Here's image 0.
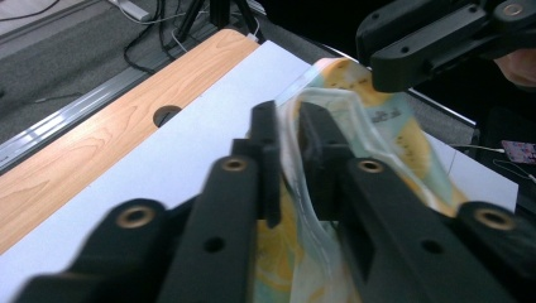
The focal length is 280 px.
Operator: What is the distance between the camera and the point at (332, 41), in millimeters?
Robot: approx. 1368 millimeters
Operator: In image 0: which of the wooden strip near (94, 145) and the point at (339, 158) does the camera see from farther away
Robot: the wooden strip near (94, 145)
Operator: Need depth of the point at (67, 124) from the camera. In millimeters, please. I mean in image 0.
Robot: approx. 1050 millimeters
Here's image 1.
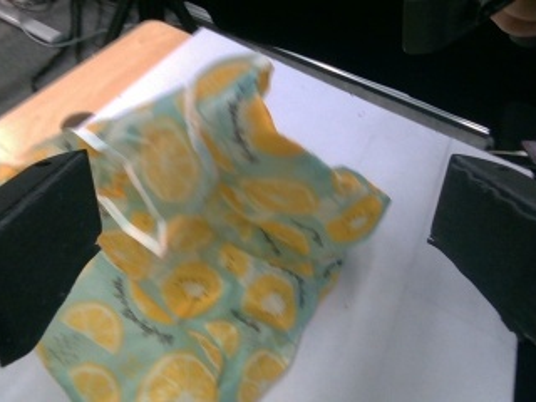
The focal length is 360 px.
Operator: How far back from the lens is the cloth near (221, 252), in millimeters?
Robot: approx. 278 millimeters
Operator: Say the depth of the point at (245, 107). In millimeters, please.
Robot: approx. 196 millimeters
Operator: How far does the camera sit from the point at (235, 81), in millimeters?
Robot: approx. 196 millimeters
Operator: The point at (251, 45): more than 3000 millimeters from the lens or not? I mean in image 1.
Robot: no
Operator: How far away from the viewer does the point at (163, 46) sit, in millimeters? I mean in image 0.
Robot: approx. 1363 millimeters
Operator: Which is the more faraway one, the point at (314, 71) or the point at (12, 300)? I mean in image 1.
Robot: the point at (314, 71)
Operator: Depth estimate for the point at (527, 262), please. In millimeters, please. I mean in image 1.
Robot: approx. 72 millimeters
